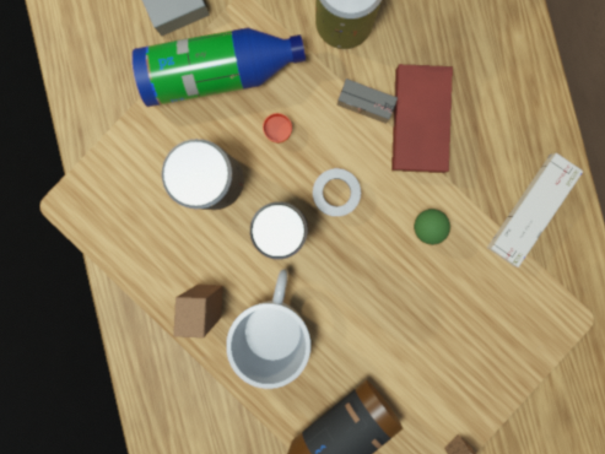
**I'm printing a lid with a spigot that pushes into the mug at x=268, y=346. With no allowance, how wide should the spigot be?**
~0.07 metres

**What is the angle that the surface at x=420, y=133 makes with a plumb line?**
~90 deg

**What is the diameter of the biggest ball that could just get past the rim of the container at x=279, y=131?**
~0.03 metres

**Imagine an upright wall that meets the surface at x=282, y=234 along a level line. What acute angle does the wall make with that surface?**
~90 deg

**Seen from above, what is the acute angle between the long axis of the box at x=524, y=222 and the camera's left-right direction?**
~55 deg

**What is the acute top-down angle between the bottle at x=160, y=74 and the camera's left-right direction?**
~11 deg

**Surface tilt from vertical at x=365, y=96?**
~90 deg

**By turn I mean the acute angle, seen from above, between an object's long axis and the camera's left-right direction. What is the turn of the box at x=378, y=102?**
~21 deg

